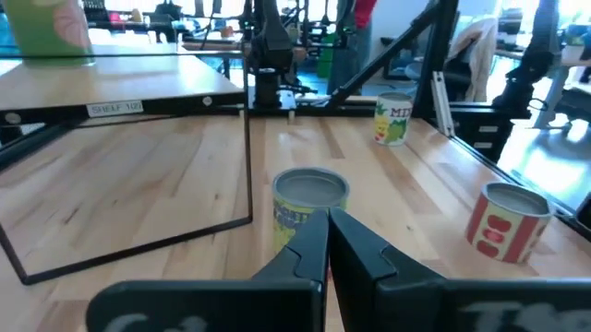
**Question:** Tell me which of pixel 317,199 and pixel 379,265 is more distant from the lens.
(a) pixel 317,199
(b) pixel 379,265
**Answer:** a

**Question:** Find the depth of pixel 203,263.
(a) 27.8 cm
(b) 17.2 cm
(c) 44.9 cm
**Answer:** a

**Question:** Is the separation between pixel 152,221 and the camera under 60 cm?
(a) No
(b) Yes
**Answer:** b

**Question:** How far is it from pixel 387,30 over to pixel 152,221?
(a) 411.9 cm
(b) 792.9 cm
**Answer:** a

**Question:** I want to know how far pixel 387,30 is from the camera.
(a) 1303.7 cm
(b) 571.8 cm
(c) 378.7 cm
(d) 863.4 cm
**Answer:** c

**Question:** Could you figure out which of pixel 79,114 and pixel 487,193 is farther away?
(a) pixel 487,193
(b) pixel 79,114
**Answer:** a

